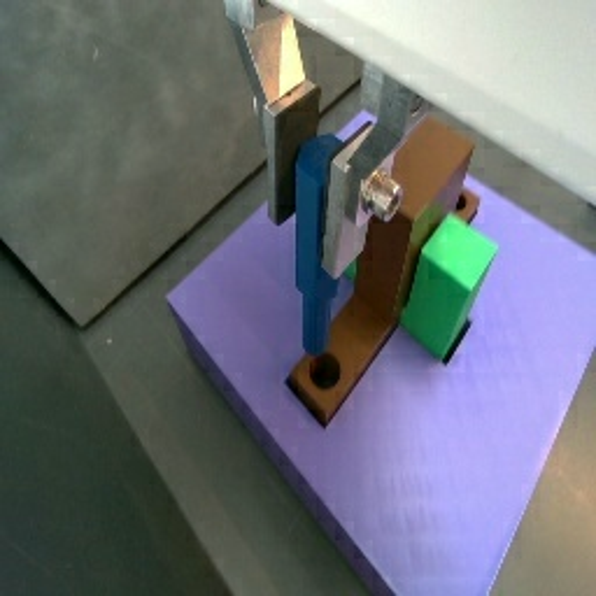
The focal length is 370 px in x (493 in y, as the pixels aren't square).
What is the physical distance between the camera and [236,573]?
0.227 metres

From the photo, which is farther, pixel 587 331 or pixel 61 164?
pixel 61 164

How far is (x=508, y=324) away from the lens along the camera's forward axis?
23.7cm

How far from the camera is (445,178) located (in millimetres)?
187

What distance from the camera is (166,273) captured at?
0.342 m

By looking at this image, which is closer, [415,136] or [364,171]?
[364,171]

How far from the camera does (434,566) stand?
0.177 meters

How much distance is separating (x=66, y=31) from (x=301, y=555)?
35.6 cm

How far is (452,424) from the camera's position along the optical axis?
0.209 metres

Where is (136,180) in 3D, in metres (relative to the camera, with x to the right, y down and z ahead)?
(-0.142, -0.083, 0.332)

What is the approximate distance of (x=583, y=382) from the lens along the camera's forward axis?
10.69 inches

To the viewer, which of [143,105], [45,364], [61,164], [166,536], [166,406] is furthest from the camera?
[143,105]

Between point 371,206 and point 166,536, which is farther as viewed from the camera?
point 166,536

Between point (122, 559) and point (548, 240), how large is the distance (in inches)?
12.24

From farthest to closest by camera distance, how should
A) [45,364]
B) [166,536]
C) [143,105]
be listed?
1. [143,105]
2. [45,364]
3. [166,536]

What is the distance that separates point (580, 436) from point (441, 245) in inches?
6.46

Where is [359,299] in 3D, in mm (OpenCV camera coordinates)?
(45, -1, 239)

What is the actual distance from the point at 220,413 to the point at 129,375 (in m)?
0.082

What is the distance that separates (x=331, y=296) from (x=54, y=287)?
0.249 m

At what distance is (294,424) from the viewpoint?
21.4 cm

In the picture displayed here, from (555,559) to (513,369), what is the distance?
0.299 ft

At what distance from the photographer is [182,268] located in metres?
0.344

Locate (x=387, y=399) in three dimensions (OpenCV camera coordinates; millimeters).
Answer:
(58, 44, 218)
